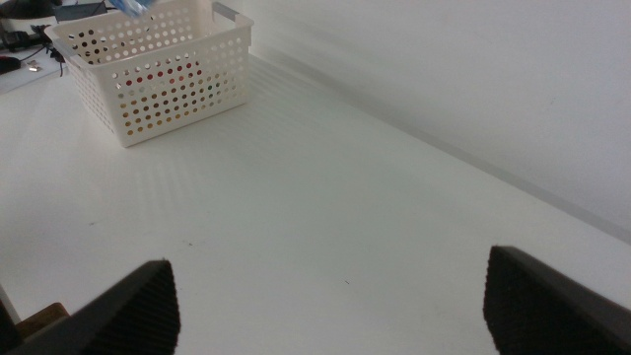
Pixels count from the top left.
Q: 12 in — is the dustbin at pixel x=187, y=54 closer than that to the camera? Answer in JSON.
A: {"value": false}
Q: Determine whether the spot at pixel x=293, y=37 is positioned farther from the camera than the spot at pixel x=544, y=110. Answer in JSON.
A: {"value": true}
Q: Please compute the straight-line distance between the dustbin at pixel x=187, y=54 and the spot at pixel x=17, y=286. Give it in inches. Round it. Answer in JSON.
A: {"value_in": 15}
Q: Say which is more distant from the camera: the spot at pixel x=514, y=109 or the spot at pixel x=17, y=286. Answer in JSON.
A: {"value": "spot at pixel x=514, y=109"}
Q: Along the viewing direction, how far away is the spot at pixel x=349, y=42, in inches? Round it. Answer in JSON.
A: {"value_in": 32}
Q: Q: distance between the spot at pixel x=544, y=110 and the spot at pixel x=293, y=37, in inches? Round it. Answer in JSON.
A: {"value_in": 20}
